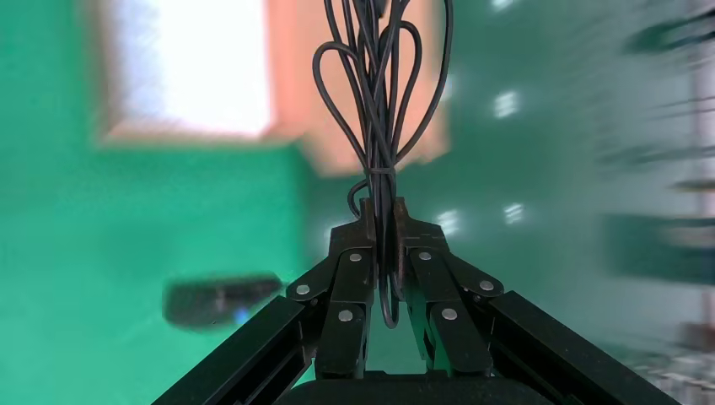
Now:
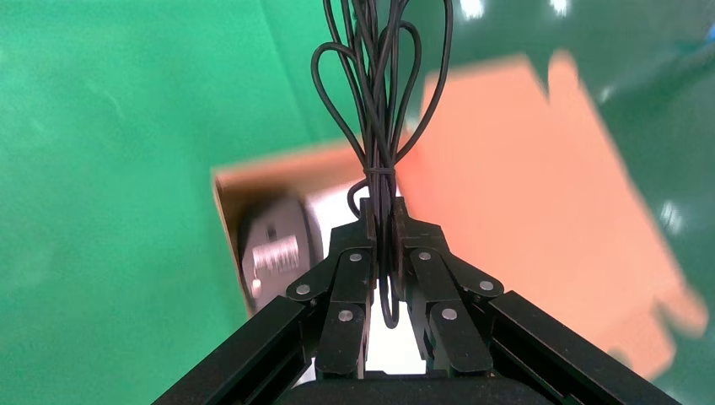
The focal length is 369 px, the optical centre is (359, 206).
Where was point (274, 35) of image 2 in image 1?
out of view
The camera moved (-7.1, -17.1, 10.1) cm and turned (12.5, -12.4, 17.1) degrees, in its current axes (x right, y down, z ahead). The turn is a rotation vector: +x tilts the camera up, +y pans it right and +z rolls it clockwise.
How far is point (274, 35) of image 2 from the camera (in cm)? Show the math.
Same point in image 1: out of view, so can't triangulate
Depth by eye ≈ 53.3 cm
